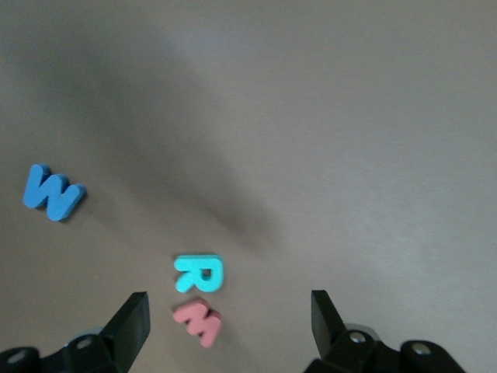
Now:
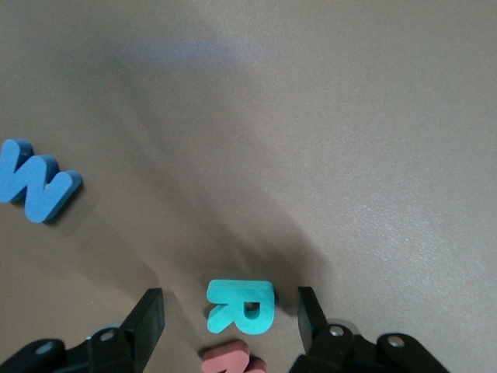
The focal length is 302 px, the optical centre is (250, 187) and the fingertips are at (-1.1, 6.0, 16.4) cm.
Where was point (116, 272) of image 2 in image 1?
[111, 254]
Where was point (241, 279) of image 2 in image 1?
[198, 254]
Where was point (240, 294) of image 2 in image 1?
[197, 264]
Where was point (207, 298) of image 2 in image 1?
[175, 267]
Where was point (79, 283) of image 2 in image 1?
[85, 263]
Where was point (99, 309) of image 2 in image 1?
[100, 281]
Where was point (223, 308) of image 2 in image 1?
[186, 274]
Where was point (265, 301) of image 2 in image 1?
[215, 267]
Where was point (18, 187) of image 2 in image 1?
[41, 197]
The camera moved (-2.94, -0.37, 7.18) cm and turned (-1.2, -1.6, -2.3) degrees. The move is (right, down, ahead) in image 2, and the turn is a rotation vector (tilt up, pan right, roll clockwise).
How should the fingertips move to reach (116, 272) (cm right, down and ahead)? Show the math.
Same point in image 1: (111, 254)
Lens distortion: small
Corrected for the turn = (111, 254) rotated by (1.2, 1.6, 2.3) degrees = (119, 241)
Disparity in y = 241 - 272 = -31 px
Pixels from centre = 241 - 187 = 54 px
Depth = (focal length * move down - pixels from centre * move ahead) / disparity = (302 * (-0.37) - 54 * 7.18) / (-31) = (-111.74 - 387.72) / (-31) = -499.46 / (-31) = 16.1 cm
Right of the camera = (x - centre x) * depth / focal length = (116 - 250) * 16.1 / 302 = -7.1 cm
Down from the camera = (y - centre y) * depth / focal length = (272 - 187) * 16.1 / 302 = 4.5 cm
Offset = (right, down, depth) - fingertips = (-7.1, 4.5, 16.1) - (-1.1, 6.0, 16.4) = (-6.0, -1.5, -0.3) cm
Between the fingers? no
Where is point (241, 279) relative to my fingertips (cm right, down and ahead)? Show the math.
Same point in image 1: (198, 254)
Lens distortion: small
Corrected for the turn = (198, 254) rotated by (1.2, 1.6, 2.3) degrees = (204, 245)
Disparity in x = 204 - 241 = -37 px
Pixels from centre = 204 - 250 = -46 px
Depth = (focal length * move right - pixels from centre * move ahead) / disparity = (302 * (-2.94) - (-46) * 7.18) / (-37) = (-887.88 - (-330.28)) / (-37) = -557.6 / (-37) = 15.1 cm
Right of the camera = (x - centre x) * depth / focal length = (241 - 250) * 15.1 / 302 = -0.5 cm
Down from the camera = (y - centre y) * depth / focal length = (279 - 187) * 15.1 / 302 = 4.6 cm
Offset = (right, down, depth) - fingertips = (-0.5, 4.6, 15.1) - (-1.1, 6.0, 16.4) = (0.6, -1.4, -1.3) cm
Between the fingers? maybe
